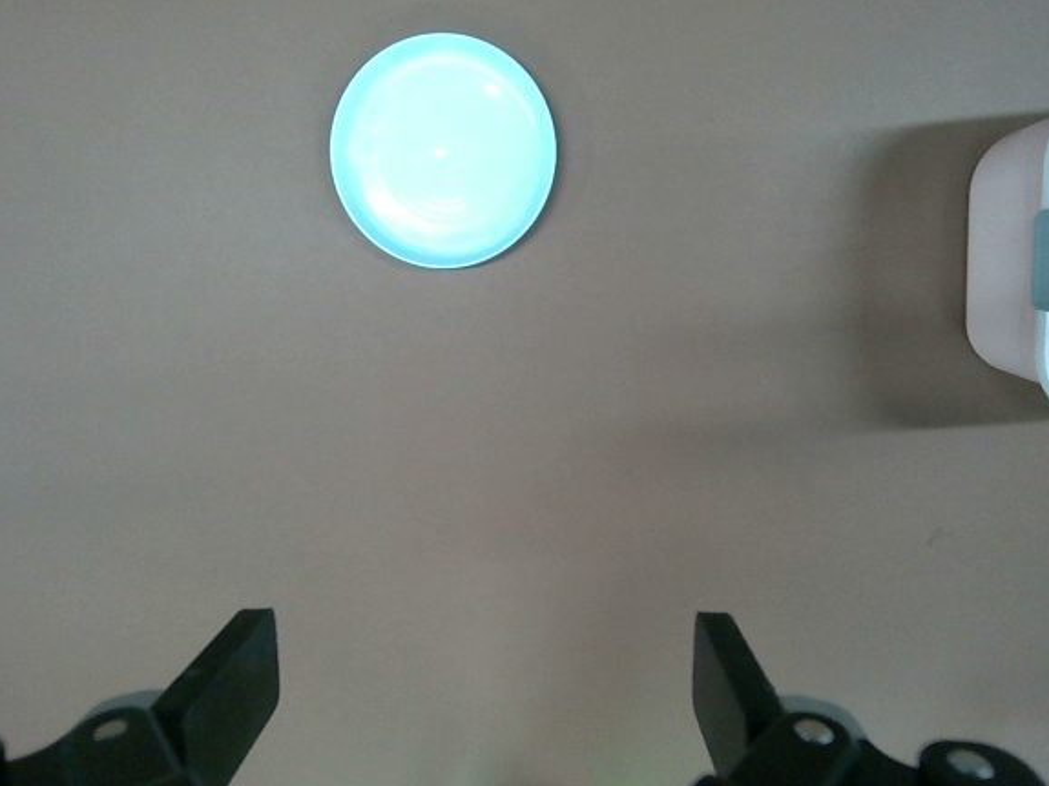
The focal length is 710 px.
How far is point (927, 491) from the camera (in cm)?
63.1
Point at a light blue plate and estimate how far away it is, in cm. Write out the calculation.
Location: (444, 132)
Edges: (361, 68), (524, 231)
Size in the image = √((524 − 361)² + (231 − 68)²) = 231 px
True size ≈ 18.6 cm
Distance from the camera = focal length × true size ÷ size in the image = 710 × 18.6 ÷ 231 = 57.2 cm
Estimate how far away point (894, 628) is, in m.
0.655
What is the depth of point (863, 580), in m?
0.648
